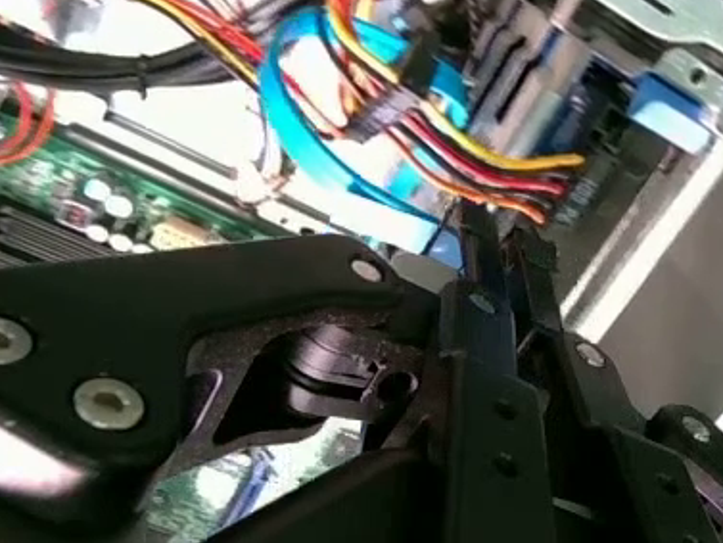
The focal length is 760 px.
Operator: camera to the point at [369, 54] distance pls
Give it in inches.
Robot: I'd estimate 5.8 inches.
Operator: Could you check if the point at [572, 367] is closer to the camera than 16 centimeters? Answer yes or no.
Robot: yes
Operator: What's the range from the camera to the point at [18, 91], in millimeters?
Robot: 286 millimeters, roughly.
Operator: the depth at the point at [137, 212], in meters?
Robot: Somewhere near 0.318 meters.
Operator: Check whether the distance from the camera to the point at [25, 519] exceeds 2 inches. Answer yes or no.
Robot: yes
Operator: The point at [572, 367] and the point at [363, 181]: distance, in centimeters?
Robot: ~5.7 centimeters
